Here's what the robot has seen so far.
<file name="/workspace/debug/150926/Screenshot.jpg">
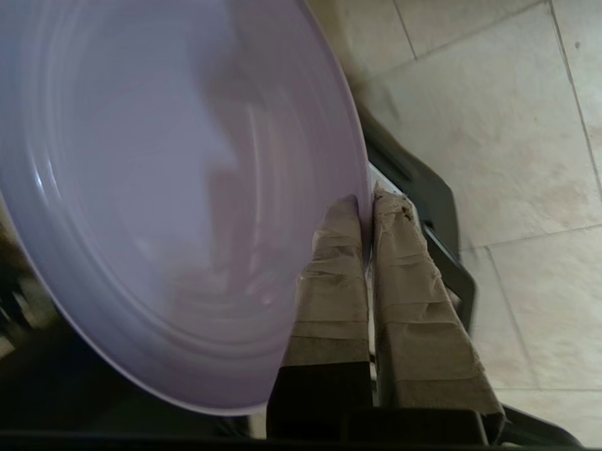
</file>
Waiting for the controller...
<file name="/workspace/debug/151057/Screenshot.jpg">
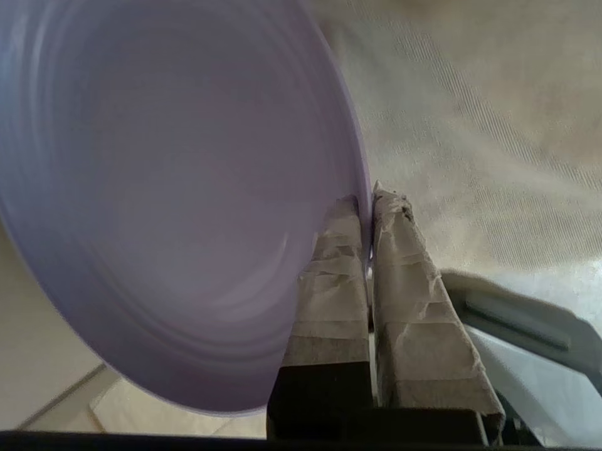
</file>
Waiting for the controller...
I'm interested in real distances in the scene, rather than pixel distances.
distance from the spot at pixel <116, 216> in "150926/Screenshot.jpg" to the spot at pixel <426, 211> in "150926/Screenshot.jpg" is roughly 34.2 centimeters
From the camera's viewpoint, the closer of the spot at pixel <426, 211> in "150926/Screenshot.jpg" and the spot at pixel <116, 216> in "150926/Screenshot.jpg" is the spot at pixel <116, 216> in "150926/Screenshot.jpg".
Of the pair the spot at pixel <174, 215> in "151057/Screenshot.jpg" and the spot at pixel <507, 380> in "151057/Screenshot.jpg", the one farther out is the spot at pixel <507, 380> in "151057/Screenshot.jpg".
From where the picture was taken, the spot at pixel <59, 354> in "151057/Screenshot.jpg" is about 28.2 centimeters away.
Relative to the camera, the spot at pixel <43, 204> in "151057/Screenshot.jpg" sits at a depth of 21.9 centimeters.
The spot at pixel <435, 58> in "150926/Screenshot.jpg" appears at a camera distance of 58.0 centimeters.
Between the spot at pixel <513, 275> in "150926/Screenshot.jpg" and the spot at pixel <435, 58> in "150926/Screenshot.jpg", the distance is 38.6 centimeters.
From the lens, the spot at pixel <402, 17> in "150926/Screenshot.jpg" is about 57.9 centimeters away.
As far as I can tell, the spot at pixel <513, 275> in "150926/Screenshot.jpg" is 67.2 centimeters from the camera.
